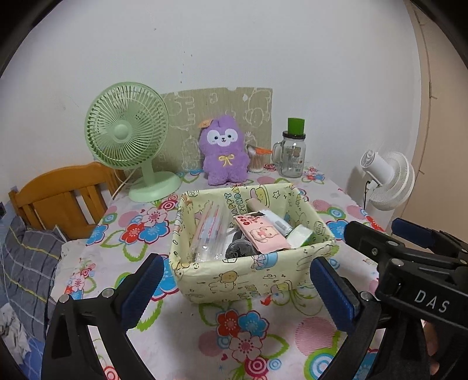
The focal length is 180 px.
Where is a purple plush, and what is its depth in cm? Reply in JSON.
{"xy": [226, 161], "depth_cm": 49.6}
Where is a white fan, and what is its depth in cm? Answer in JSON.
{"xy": [389, 194], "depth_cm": 55.3}
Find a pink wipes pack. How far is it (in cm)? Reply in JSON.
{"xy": [257, 229], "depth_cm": 22.7}
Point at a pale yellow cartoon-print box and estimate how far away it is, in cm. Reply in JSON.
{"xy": [242, 277], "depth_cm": 18.7}
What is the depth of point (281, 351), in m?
0.162
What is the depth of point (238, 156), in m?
0.507
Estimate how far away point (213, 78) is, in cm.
47.1
